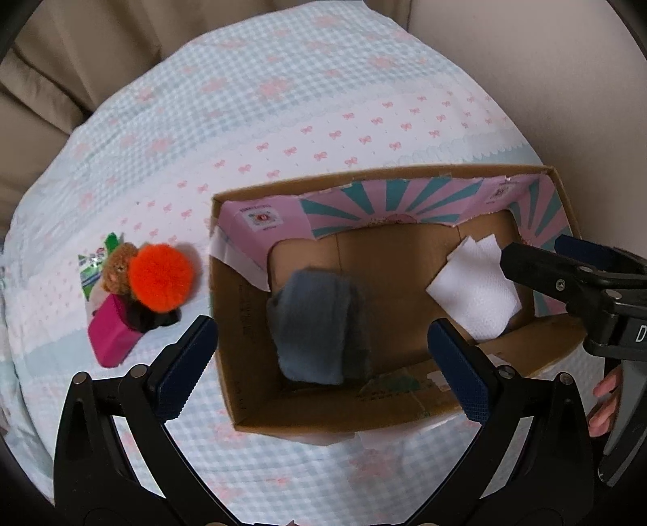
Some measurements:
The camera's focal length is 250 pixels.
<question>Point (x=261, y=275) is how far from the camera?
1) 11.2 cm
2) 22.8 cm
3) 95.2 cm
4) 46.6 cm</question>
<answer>2)</answer>
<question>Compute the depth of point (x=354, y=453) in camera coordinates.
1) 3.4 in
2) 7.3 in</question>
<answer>2)</answer>
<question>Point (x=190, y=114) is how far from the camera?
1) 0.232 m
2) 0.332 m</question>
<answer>2)</answer>
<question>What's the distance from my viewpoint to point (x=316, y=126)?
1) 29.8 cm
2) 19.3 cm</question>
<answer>1)</answer>
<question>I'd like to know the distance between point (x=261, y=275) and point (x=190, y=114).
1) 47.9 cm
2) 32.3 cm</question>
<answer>2)</answer>
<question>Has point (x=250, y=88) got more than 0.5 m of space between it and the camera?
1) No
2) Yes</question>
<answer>1)</answer>
